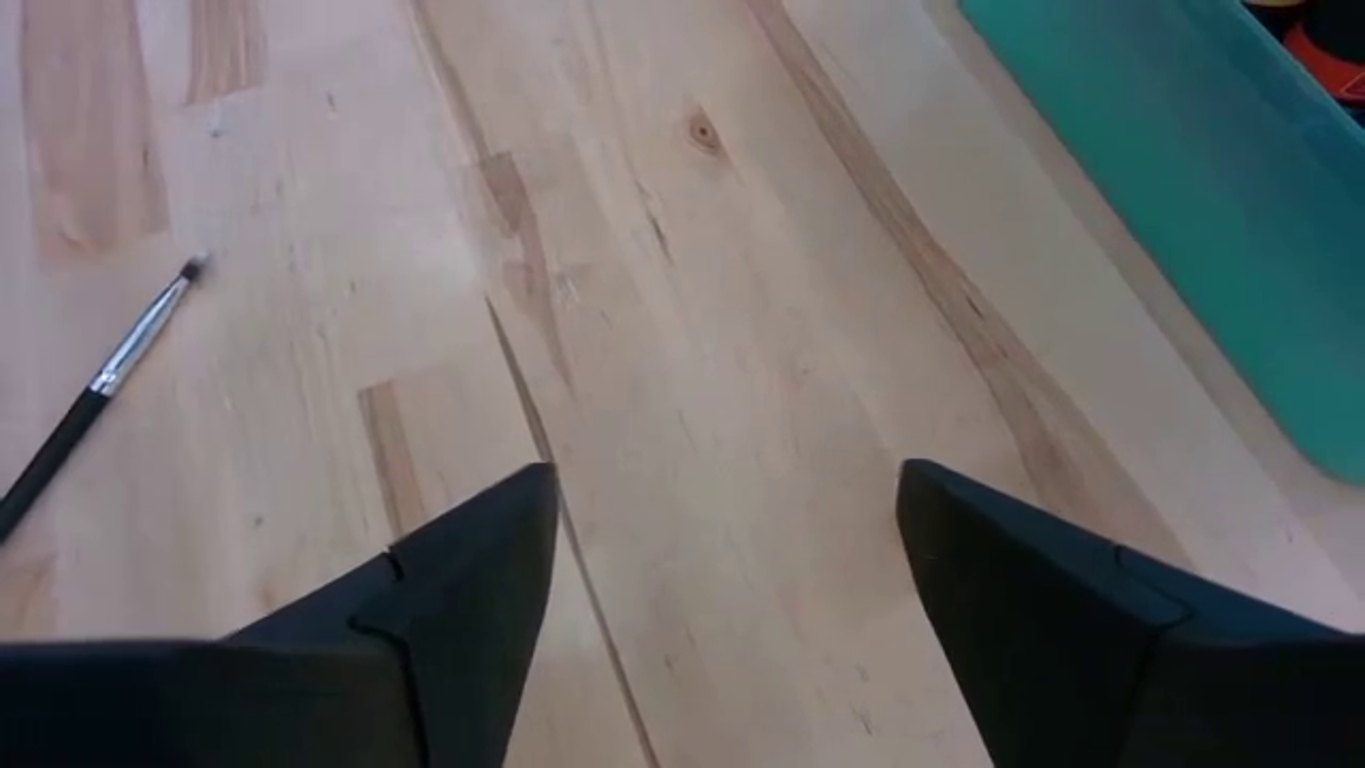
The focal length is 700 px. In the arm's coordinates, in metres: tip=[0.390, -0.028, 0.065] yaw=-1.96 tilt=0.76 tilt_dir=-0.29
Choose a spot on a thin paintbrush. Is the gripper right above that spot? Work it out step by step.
Thin paintbrush: at (101, 387)
Going straight down, the gripper lands at: (746, 562)
Error right in the picture ≈ -0.184 m
Error up in the picture ≈ 0.049 m
Picture right, in the arm's axes = (cos(yaw), sin(yaw)) = (cos(-1.96), sin(-1.96)) = (-0.379, -0.925)
Picture up, in the arm's axes = (-sin(yaw), cos(yaw)) = (0.925, -0.379)
Move = error right × picture right + error up × picture up = -0.184 × (-0.379, -0.925) + 0.049 × (0.925, -0.379) = (0.115, 0.152) m
Goal = tip + move = (0.390, -0.028) + (0.115, 0.152) = (0.505, 0.124) m
Length of the move = √(0.115² + 0.152²) = 0.191 m
Lined up (within 0.02 m)? 0.191 ≥ 0.02, so no
